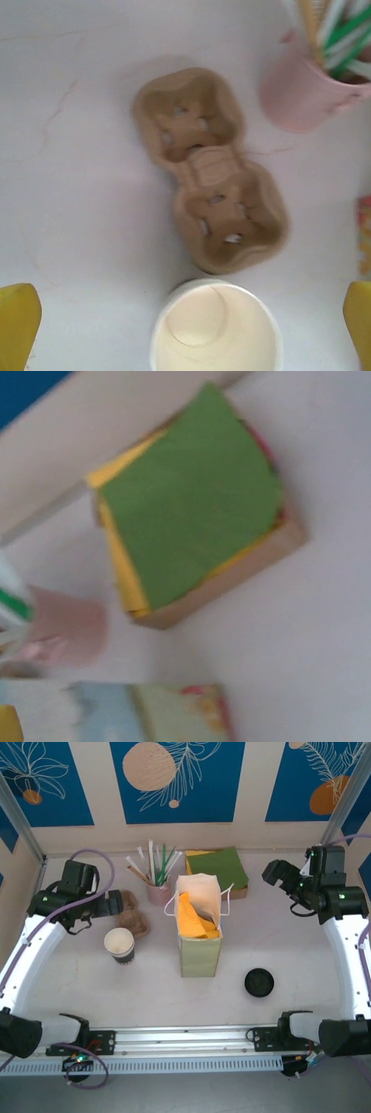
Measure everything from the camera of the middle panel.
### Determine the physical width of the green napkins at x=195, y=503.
18.9 centimetres

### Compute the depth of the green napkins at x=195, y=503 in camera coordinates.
44.6 centimetres

